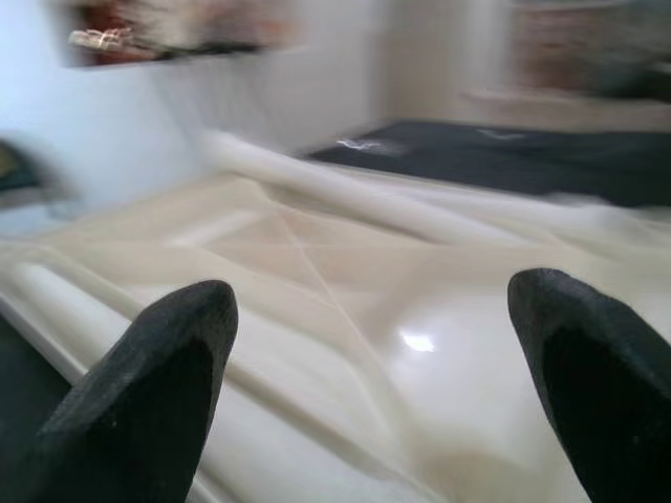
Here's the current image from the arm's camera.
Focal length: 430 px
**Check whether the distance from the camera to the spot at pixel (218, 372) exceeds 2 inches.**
Yes

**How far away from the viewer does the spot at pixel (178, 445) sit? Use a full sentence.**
Seen from the camera, the spot at pixel (178, 445) lies at a depth of 2.7 inches.

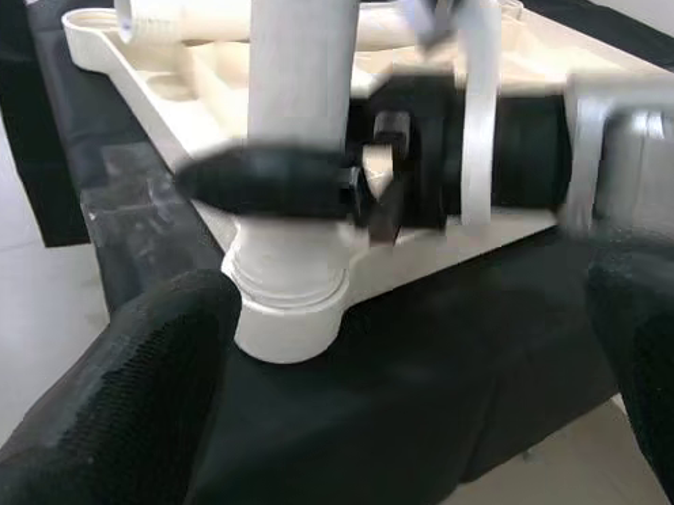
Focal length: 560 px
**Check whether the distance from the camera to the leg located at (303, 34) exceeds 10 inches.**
No

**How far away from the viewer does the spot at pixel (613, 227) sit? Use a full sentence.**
Seen from the camera, the spot at pixel (613, 227) lies at a depth of 7.8 inches.

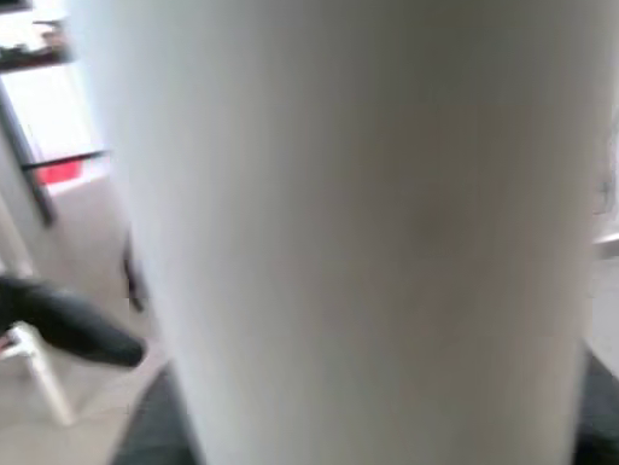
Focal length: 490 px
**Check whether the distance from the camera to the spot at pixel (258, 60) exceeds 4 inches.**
No

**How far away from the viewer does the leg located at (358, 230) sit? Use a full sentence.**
Seen from the camera, the leg located at (358, 230) lies at a depth of 2.0 inches.

